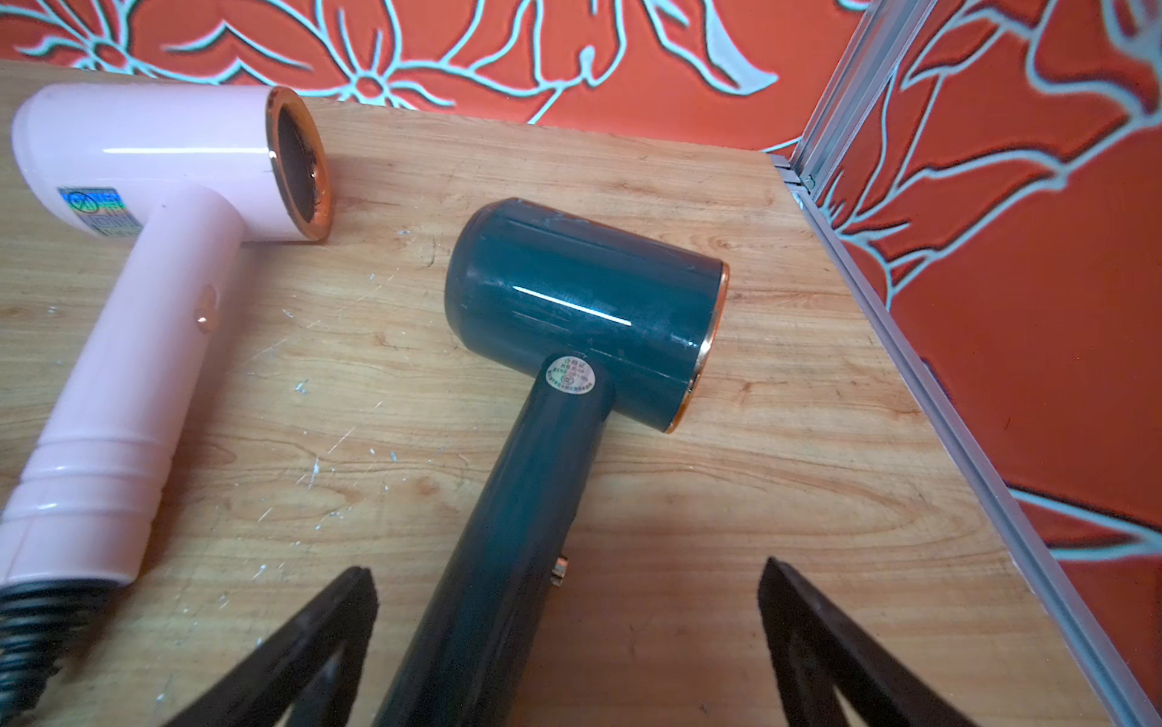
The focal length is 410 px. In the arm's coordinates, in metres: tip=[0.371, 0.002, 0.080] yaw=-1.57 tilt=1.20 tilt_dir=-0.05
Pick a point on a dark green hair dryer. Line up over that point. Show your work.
Dark green hair dryer: pixel (590, 306)
Spot straight below the gripper: (549, 640)
Gap right in the image ≈ 0.007 m
Gap up in the image ≈ 0.089 m
Image right, in the arm's axes = (cos(yaw), sin(yaw)) = (cos(-1.57), sin(-1.57)) = (0.001, -1.000)
Image up, in the arm's axes = (-sin(yaw), cos(yaw)) = (1.000, 0.001)
Move = gap right · image right + gap up · image up = 0.007 · (0.001, -1.000) + 0.089 · (1.000, 0.001) = (0.089, -0.007) m
New position = tip + move = (0.371, 0.002) + (0.089, -0.007) = (0.460, -0.005) m
Length of the move = √(0.089² + (-0.007)²) = 0.089 m
Lined up before the move (within 0.02 m)? 0.089 ≥ 0.02, so no
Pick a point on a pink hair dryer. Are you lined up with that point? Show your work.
Pink hair dryer: pixel (191, 170)
Spot straight below the gripper: (549, 640)
Gap right in the image ≈ -0.187 m
Gap up in the image ≈ 0.168 m
Image right, in the arm's axes = (cos(yaw), sin(yaw)) = (cos(-1.57), sin(-1.57)) = (0.001, -1.000)
Image up, in the arm's axes = (-sin(yaw), cos(yaw)) = (1.000, 0.001)
Move = gap right · image right + gap up · image up = -0.187 · (0.001, -1.000) + 0.168 · (1.000, 0.001) = (0.168, 0.187) m
New position = tip + move = (0.371, 0.002) + (0.168, 0.187) = (0.539, 0.189) m
Length of the move = √(0.168² + 0.187²) = 0.251 m
Lined up (within 0.02 m)? 0.251 ≥ 0.02, so no
